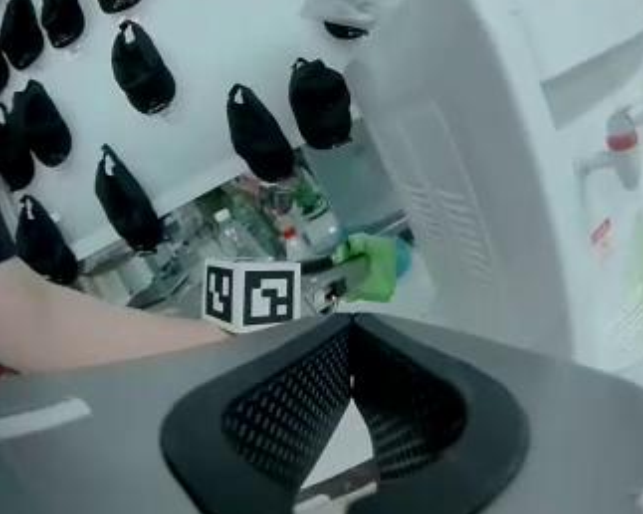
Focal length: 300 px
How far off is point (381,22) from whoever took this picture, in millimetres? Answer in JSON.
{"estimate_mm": 206}

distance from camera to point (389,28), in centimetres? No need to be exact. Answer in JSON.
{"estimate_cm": 20}

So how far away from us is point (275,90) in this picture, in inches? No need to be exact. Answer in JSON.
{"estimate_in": 28}

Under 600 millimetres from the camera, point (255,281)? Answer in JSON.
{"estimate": true}

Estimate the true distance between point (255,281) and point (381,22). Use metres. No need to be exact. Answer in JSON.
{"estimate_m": 0.26}

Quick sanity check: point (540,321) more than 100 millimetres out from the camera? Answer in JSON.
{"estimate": true}

